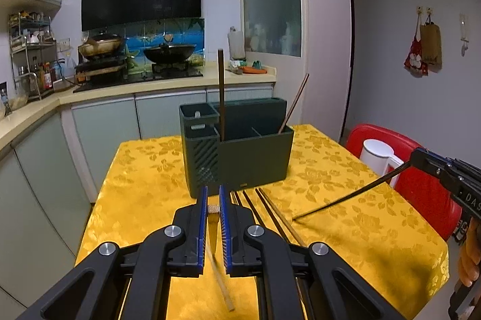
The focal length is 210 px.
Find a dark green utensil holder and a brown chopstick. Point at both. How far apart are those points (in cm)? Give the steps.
Dark green utensil holder: pixel (245, 153), depth ~ 36.7 cm
Brown chopstick: pixel (293, 105), depth ~ 40.5 cm
Offset across the image ~ 14.7 cm
Depth offset = 40.5 - 36.7 = 3.8 cm
Straight-line distance = sqrt(offset across the image**2 + depth offset**2) = sqrt(14.7**2 + 3.8**2) = 15.2 cm
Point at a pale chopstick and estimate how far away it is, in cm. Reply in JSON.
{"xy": [221, 282], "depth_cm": 22.8}
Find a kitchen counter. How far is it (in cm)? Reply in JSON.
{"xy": [42, 109], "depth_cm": 71.3}
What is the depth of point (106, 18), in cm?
109.9
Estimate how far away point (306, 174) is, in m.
0.439
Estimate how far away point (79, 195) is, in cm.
104.4
